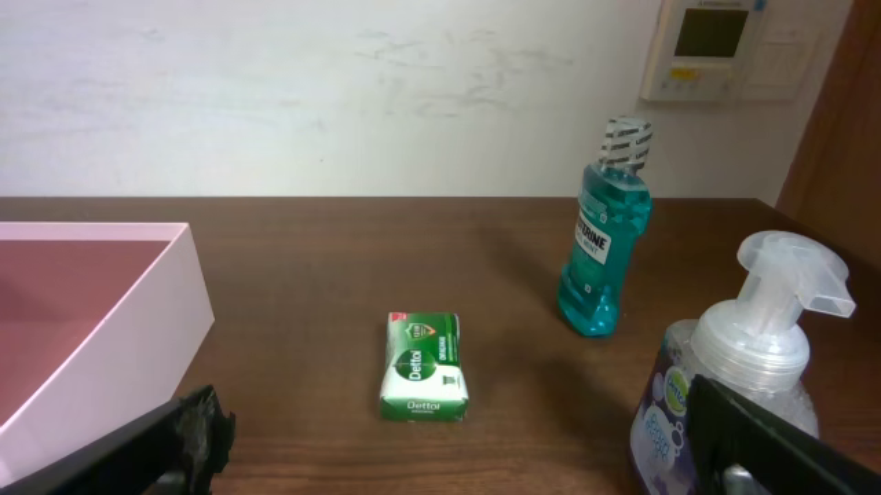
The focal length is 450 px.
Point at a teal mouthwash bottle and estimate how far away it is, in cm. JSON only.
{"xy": [613, 198], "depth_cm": 33.0}
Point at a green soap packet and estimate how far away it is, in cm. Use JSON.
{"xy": [423, 393], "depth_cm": 28.5}
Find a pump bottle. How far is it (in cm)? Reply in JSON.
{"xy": [745, 348], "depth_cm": 19.2}
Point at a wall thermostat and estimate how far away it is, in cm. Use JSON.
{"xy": [708, 28], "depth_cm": 54.6}
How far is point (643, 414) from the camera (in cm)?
25.6
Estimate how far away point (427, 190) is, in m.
0.632
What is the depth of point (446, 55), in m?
0.546
